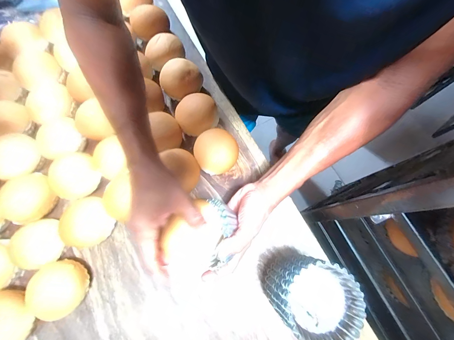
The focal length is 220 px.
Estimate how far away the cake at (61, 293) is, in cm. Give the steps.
Opposite edges: (25, 289), (88, 289)
Physical size ≈ 11.3 cm
Apparent size = 88 - 25 = 63 px
Distance = focal length · physical size / apparent size = 220 · 11.3 / 63 = 39.5 cm
